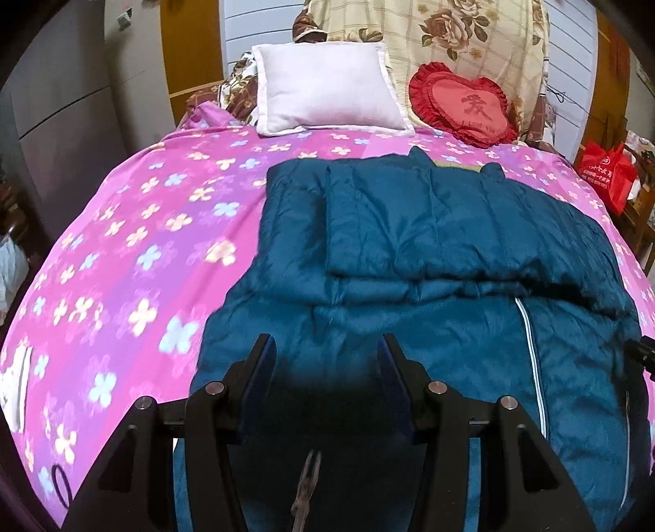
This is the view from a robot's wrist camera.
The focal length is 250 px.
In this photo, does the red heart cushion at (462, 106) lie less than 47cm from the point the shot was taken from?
no
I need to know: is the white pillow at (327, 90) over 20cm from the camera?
yes
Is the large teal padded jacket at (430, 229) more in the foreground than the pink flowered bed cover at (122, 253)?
yes
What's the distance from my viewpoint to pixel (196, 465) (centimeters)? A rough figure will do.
4cm
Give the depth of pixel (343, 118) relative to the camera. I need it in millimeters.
542mm
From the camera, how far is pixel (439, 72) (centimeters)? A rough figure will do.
62cm
